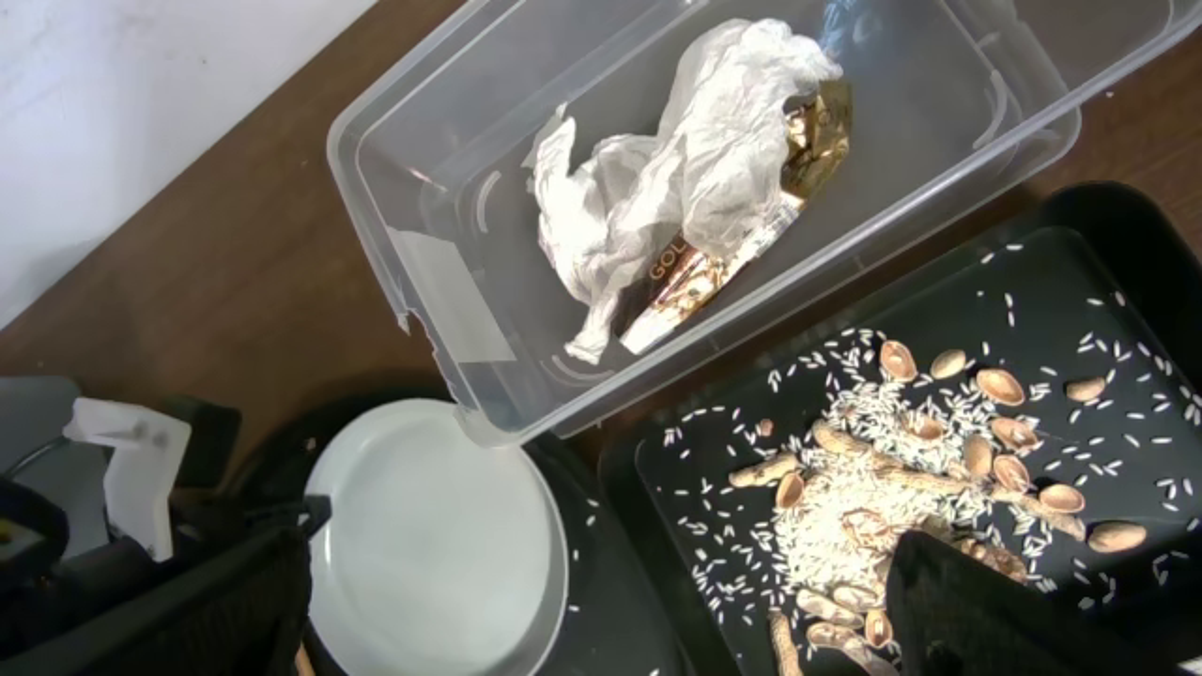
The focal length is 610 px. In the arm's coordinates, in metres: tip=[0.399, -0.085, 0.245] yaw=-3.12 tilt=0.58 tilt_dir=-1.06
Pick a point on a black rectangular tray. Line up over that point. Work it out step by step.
Black rectangular tray: pixel (1095, 246)
Going straight down, the gripper lands at: (732, 436)
Error right in the image ≈ 0.169 m
Error up in the image ≈ 0.092 m
Image right, in the arm's axes = (cos(yaw), sin(yaw)) = (cos(-3.12), sin(-3.12)) = (-1.000, -0.022)
Image up, in the arm's axes = (-sin(yaw), cos(yaw)) = (0.022, -1.000)
Move = error right · image right + error up · image up = 0.169 · (-1.000, -0.022) + 0.092 · (0.022, -1.000) = (-0.167, -0.096) m
Goal = tip + move = (0.399, -0.085) + (-0.167, -0.096) = (0.232, -0.181) m
Length of the move = √((-0.167)² + (-0.096)²) = 0.193 m
Lined up before the move (within 0.02 m)? 0.193 ≥ 0.02, so no
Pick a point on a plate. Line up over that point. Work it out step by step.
Plate: pixel (440, 553)
Going straight down, the gripper lands at: (732, 436)
Error right in the image ≈ -0.181 m
Error up in the image ≈ -0.078 m
Image right, in the arm's axes = (cos(yaw), sin(yaw)) = (cos(-3.12), sin(-3.12)) = (-1.000, -0.022)
Image up, in the arm's axes = (-sin(yaw), cos(yaw)) = (0.022, -1.000)
Move = error right · image right + error up · image up = -0.181 · (-1.000, -0.022) + (-0.078) · (0.022, -1.000) = (0.179, 0.082) m
Goal = tip + move = (0.399, -0.085) + (0.179, 0.082) = (0.578, -0.003) m
Length of the move = √(0.179² + 0.082²) = 0.197 m
Lined up before the move (within 0.02 m)? 0.197 ≥ 0.02, so no
